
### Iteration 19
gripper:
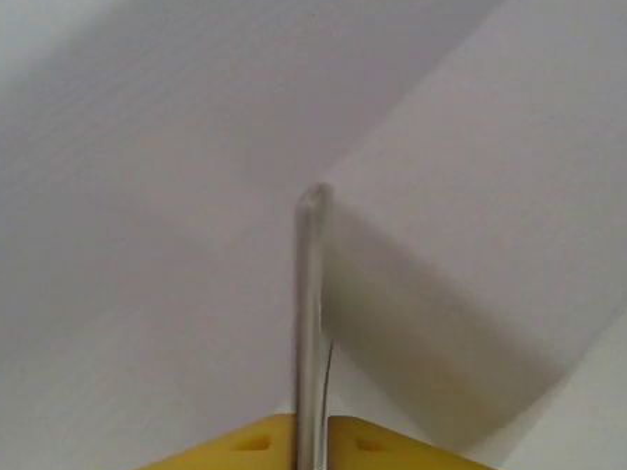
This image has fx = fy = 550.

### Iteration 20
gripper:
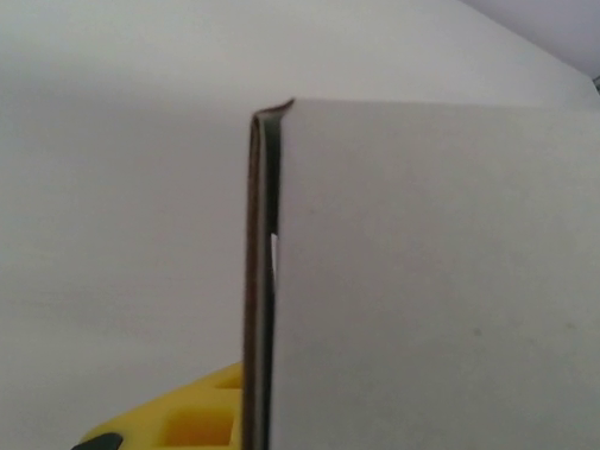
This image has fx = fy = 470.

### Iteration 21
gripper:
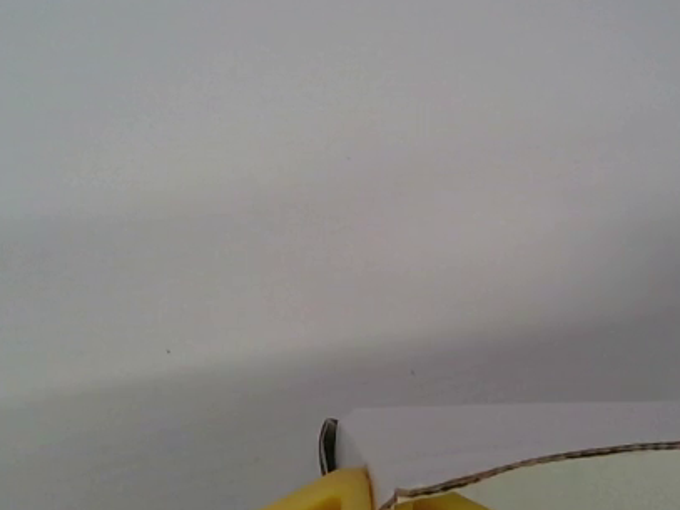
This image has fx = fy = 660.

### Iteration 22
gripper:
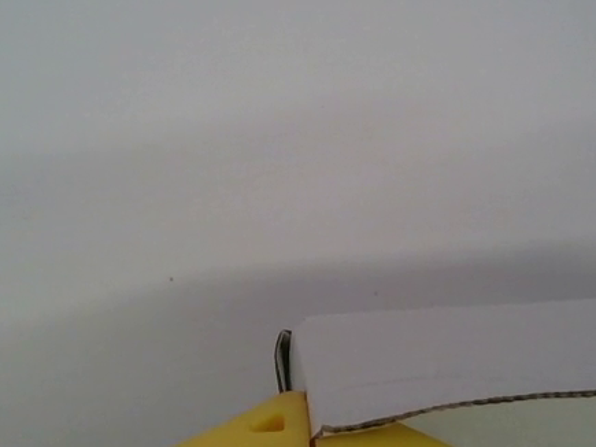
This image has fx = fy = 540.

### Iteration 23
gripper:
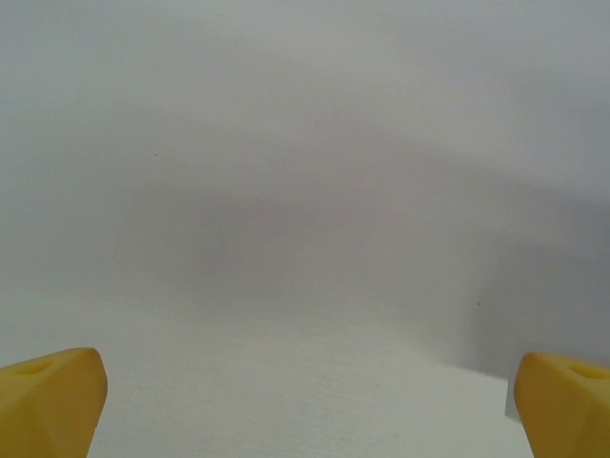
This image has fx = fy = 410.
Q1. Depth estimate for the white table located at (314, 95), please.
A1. around 0.282 m

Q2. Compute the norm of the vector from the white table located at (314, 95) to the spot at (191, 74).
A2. around 0.083 m

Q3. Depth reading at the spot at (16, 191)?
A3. around 0.216 m

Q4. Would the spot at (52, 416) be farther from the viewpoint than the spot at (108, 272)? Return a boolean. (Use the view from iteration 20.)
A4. false

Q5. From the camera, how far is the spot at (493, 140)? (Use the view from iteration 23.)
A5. around 0.310 m

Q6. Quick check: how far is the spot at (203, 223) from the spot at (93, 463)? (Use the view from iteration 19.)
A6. around 0.081 m

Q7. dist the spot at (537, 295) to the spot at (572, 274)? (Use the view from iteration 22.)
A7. around 0.021 m

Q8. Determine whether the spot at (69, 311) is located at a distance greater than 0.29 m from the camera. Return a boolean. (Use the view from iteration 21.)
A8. false

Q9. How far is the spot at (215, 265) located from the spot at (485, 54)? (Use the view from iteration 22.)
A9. around 0.192 m

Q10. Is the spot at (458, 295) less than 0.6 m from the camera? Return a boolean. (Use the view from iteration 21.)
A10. true

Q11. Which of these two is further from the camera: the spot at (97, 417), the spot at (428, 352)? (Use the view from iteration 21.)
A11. the spot at (428, 352)

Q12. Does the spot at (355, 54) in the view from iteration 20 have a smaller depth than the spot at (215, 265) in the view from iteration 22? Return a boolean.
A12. false

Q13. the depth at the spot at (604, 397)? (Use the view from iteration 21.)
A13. around 0.233 m

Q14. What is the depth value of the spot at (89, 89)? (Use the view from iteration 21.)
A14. around 0.271 m

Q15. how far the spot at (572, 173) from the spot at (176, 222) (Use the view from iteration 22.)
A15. around 0.192 m

